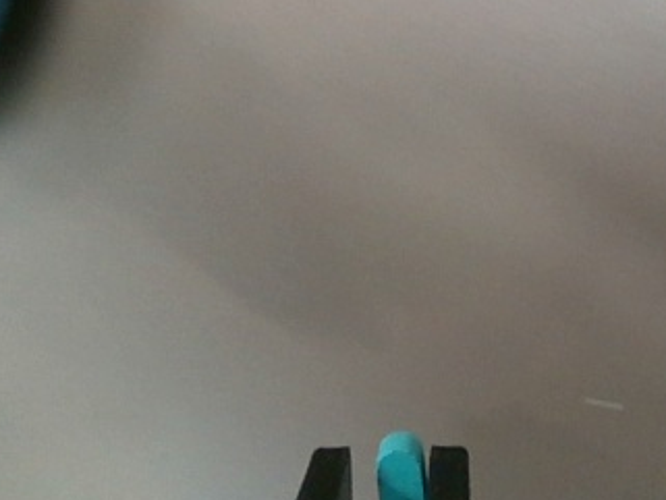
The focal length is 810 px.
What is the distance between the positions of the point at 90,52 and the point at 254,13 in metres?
0.05

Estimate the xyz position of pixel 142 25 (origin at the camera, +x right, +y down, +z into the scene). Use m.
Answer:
(-0.050, -0.059, 0.216)

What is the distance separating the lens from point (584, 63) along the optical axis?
16.5 centimetres

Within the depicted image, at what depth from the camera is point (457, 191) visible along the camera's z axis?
0.19m

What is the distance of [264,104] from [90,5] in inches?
2.29

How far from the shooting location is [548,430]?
0.20 metres

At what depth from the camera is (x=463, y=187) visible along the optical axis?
18.7 centimetres

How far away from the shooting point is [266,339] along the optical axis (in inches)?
8.96

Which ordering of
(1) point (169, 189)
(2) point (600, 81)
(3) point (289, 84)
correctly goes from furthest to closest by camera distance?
(1) point (169, 189) > (3) point (289, 84) > (2) point (600, 81)

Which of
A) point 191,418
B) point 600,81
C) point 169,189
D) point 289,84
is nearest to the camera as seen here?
point 600,81

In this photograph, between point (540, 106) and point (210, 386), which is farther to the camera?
point (210, 386)

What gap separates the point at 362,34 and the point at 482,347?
8.1 cm

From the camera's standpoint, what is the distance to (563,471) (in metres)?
0.20

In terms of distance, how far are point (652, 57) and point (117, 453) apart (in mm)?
201

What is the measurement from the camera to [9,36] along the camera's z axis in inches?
9.36

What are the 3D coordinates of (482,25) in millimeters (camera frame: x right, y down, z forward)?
(33, -50, 173)

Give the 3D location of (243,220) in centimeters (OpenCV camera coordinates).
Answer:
(-2.3, -0.8, 21.9)

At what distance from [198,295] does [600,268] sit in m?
0.11

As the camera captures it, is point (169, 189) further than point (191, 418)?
No

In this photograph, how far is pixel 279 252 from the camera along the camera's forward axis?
0.711 ft

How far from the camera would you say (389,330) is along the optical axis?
0.21 m

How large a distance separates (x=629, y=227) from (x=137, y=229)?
0.449ft

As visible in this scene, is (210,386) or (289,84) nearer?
(289,84)
